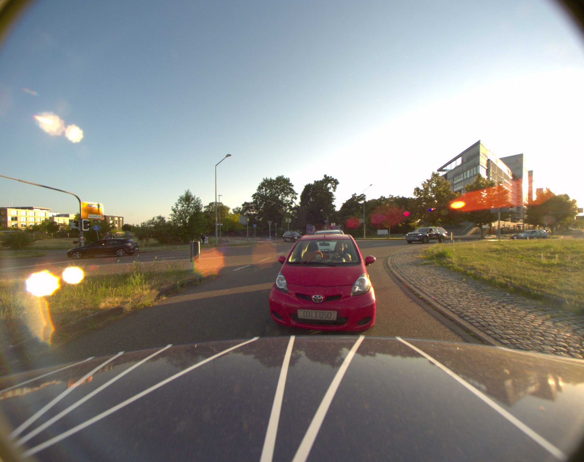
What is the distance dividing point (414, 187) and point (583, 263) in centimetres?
4085

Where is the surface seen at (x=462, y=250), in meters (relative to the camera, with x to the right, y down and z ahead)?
(10.24, 1.02, 12.42)

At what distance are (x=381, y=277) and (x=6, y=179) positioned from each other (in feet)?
75.5

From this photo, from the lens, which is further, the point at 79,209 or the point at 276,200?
the point at 276,200

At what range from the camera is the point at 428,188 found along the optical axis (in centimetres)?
4185

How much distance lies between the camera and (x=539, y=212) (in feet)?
167

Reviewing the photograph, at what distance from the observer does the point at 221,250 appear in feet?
67.3

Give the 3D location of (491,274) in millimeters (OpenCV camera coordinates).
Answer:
(5825, 1202, 6012)

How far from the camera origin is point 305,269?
4692mm

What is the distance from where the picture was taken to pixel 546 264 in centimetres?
691

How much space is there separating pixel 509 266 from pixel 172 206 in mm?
32967

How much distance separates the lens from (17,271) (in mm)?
10308

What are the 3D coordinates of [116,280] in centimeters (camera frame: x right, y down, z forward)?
(-568, 152, 661)

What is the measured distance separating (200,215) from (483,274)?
3037cm

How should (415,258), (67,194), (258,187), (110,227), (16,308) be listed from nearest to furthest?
1. (16,308)
2. (415,258)
3. (67,194)
4. (110,227)
5. (258,187)

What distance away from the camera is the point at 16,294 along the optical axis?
206 inches

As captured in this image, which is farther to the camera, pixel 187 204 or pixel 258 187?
pixel 258 187

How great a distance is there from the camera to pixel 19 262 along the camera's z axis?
14.9 meters

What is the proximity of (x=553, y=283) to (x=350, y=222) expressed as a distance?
5172 cm

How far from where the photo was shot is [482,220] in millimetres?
40501

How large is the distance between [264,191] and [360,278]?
212 ft

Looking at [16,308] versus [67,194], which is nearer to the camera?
[16,308]

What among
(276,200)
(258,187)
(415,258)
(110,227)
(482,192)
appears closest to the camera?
(415,258)
